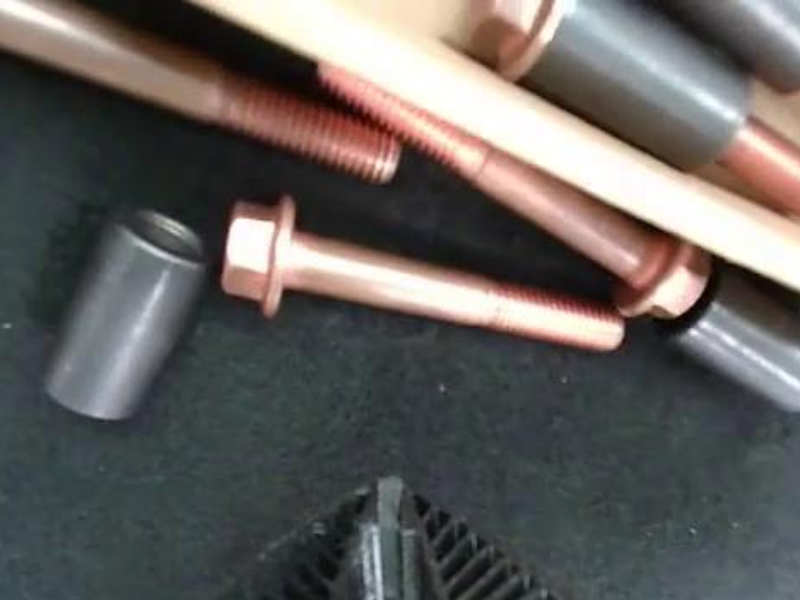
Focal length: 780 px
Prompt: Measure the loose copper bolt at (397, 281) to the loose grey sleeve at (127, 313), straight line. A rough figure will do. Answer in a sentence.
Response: distance from the loose copper bolt at (397, 281) to the loose grey sleeve at (127, 313) is roughly 43 mm

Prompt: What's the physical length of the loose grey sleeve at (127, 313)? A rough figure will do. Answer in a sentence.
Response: At full length, the loose grey sleeve at (127, 313) measures close to 36 mm.

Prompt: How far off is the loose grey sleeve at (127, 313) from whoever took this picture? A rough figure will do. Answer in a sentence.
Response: The camera sees the loose grey sleeve at (127, 313) at a depth of 122 mm.

